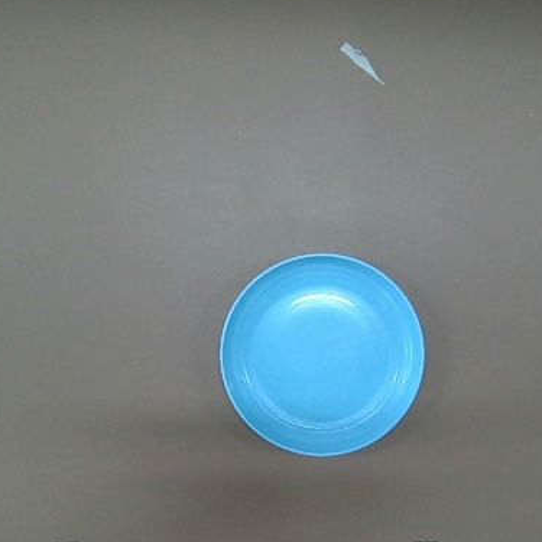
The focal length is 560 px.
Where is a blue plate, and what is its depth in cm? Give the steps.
Pixel: (324, 344)
Edges: (221, 355), (424, 355)
Span in the image = 424 - 221 = 203 px
True span ~ 19.6 cm
Depth = focal length * true span / span in the image = 560 * 19.6 / 203 = 54.1 cm
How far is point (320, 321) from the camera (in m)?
0.557
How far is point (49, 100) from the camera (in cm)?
54.9
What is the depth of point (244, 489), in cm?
57.9
